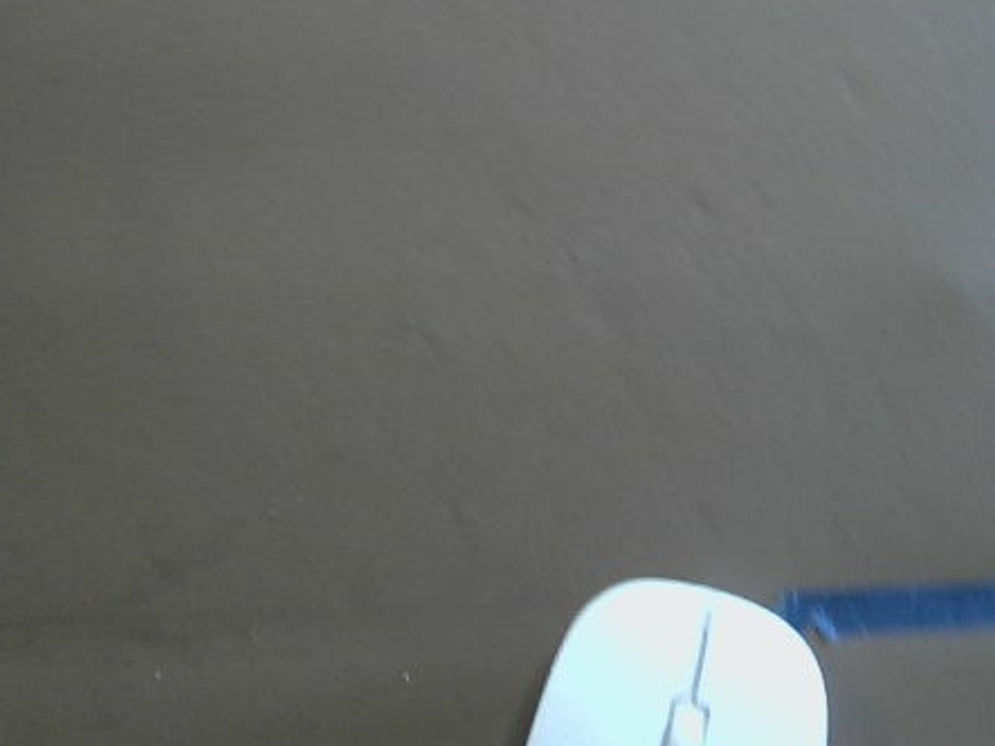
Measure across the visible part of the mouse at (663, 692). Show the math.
Real size ≈ 5.8 cm
Endpoints: (544, 692), (825, 692)
Size in the image = 825 − 544 = 281 px
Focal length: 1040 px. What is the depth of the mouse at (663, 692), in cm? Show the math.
Depth = focal length × real size / size in the image = 1040 × 5.8 / 281 = 21.5 cm
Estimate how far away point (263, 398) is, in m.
0.232
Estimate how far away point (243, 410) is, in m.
0.231
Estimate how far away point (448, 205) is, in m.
0.237
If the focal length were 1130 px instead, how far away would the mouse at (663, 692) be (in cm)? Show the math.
Depth = focal length × real size / size in the image = 1130 × 5.8 / 281 = 23.3 cm
